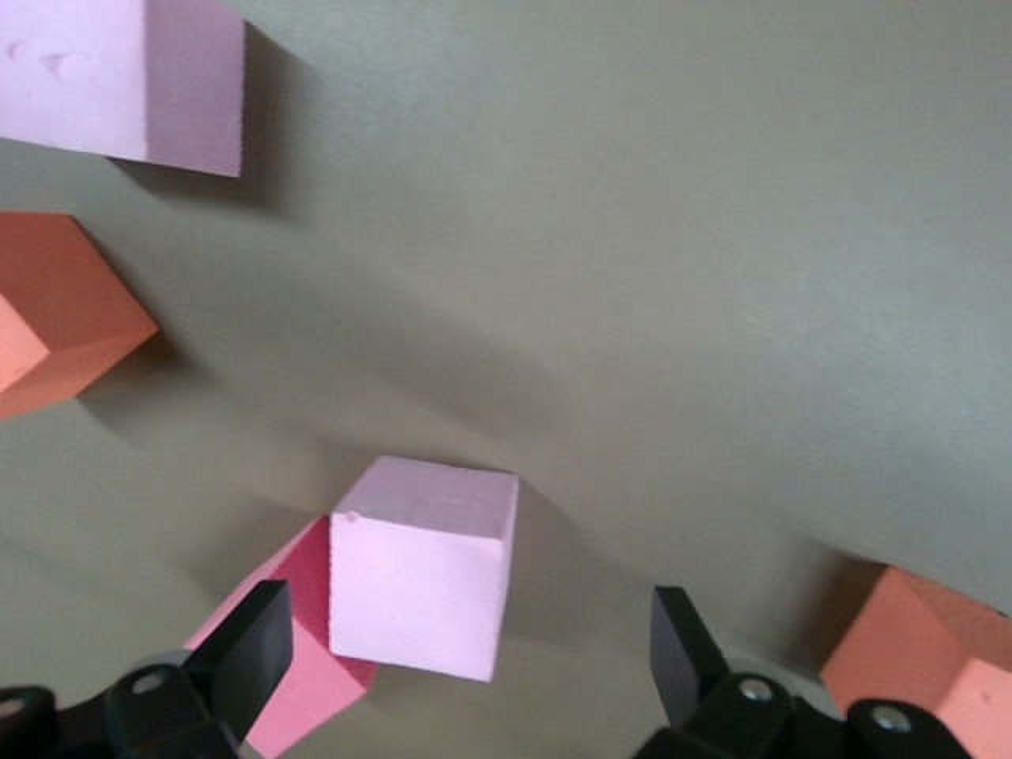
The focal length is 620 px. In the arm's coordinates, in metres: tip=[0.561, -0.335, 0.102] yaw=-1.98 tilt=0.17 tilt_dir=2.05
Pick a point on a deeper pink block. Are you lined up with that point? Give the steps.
Deeper pink block: at (321, 683)
Spot straight below the gripper: (501, 517)
Offset right in the image ~ -0.070 m
Offset up in the image ~ -0.067 m
Image right, in the arm's axes = (cos(yaw), sin(yaw)) = (cos(-1.98), sin(-1.98)) = (-0.398, -0.917)
Image up, in the arm's axes = (-sin(yaw), cos(yaw)) = (0.917, -0.398)
Move = offset right * image right + offset up * image up = -0.070 * (-0.398, -0.917) + (-0.067) * (0.917, -0.398) = (-0.034, 0.091) m
New position = tip + move = (0.561, -0.335) + (-0.034, 0.091) = (0.527, -0.244) m
Length of the move = sqrt((-0.034)**2 + 0.091**2) = 0.097 m
Lined up (within 0.02 m)? 0.097 >= 0.02, so no
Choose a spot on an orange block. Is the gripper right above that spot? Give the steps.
Orange block: at (71, 320)
Spot straight below the gripper: (501, 517)
Offset right in the image ~ -0.166 m
Offset up in the image ~ 0.073 m
Image right, in the arm's axes = (cos(yaw), sin(yaw)) = (cos(-1.98), sin(-1.98)) = (-0.398, -0.917)
Image up, in the arm's axes = (-sin(yaw), cos(yaw)) = (0.917, -0.398)
Move = offset right * image right + offset up * image up = -0.166 * (-0.398, -0.917) + 0.073 * (0.917, -0.398) = (0.133, 0.123) m
New position = tip + move = (0.561, -0.335) + (0.133, 0.123) = (0.694, -0.212) m
Length of the move = sqrt(0.133**2 + 0.123**2) = 0.181 m
Lined up (within 0.02 m)? 0.181 >= 0.02, so no
